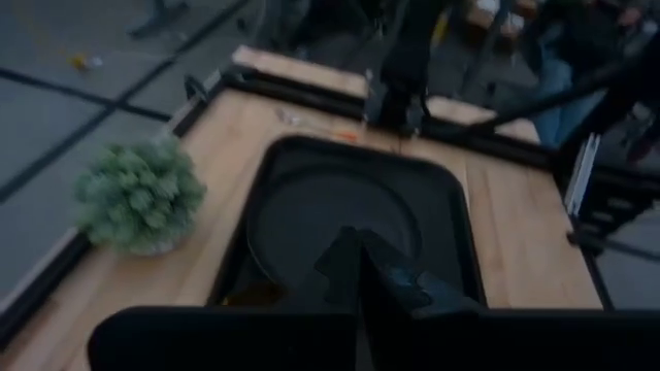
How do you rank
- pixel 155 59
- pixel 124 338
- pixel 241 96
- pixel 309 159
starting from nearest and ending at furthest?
pixel 124 338
pixel 309 159
pixel 241 96
pixel 155 59

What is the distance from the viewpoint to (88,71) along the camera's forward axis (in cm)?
209.8

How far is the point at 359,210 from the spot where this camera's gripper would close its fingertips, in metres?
0.433

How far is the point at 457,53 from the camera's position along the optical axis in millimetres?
2890

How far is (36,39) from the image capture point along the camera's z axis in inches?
87.86

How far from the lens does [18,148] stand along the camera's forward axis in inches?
63.16

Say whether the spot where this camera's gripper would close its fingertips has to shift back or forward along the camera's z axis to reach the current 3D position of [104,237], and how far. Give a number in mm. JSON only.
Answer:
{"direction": "forward", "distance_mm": 251}

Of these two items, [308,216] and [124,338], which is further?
[308,216]

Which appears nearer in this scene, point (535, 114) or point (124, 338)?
point (124, 338)

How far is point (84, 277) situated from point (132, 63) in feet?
7.601

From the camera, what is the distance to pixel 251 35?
9.092 feet

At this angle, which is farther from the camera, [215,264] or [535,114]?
[535,114]

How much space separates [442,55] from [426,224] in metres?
2.681

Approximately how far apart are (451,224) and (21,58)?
276.5cm

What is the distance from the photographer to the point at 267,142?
629 millimetres

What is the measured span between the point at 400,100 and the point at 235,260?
451mm

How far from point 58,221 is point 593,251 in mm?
1801

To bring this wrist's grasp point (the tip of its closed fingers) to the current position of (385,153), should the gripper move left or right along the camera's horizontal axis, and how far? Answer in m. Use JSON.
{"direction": "right", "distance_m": 0.089}

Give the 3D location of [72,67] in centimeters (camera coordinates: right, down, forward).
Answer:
(-165.2, -77.2, 210.1)

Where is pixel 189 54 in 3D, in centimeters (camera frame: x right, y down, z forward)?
(-104.9, -98.8, 243.4)

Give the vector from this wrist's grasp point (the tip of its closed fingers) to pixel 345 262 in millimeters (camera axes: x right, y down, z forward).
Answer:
(-7, -2, -31)

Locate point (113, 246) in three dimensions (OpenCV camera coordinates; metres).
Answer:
(-0.245, 0.065, 0.371)

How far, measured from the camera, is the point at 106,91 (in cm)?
200.4

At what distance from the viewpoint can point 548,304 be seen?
49.4 cm

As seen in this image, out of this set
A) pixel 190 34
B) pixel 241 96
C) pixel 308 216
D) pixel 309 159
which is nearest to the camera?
pixel 308 216

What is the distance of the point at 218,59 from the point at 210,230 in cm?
230.8

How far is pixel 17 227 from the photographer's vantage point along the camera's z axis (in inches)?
52.76
